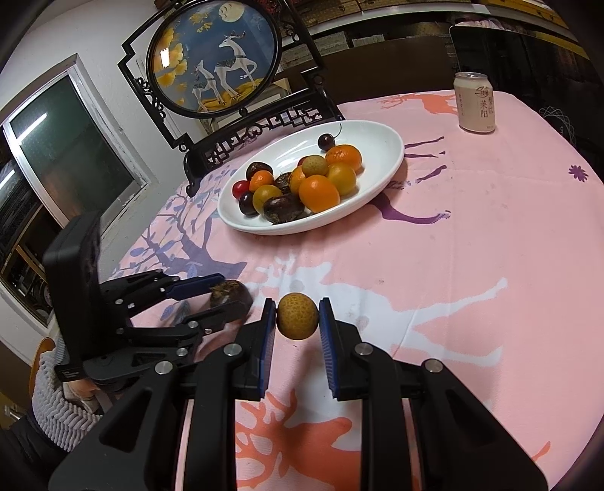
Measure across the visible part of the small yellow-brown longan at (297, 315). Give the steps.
Actual span ≈ 2.5 cm
Edge pixels: (297, 292), (297, 340)
Apparent span = 340 − 292 = 48 px
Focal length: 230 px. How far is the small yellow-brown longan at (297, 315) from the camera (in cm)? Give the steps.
Distance from the camera = focal length × actual span ÷ apparent span = 230 × 2.5 ÷ 48 = 12.0 cm
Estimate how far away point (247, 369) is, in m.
0.072
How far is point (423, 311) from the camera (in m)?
0.138
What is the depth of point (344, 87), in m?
0.920
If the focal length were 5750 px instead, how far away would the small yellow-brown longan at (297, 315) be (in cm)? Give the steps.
Distance from the camera = focal length × actual span ÷ apparent span = 5750 × 2.5 ÷ 48 = 299.5 cm
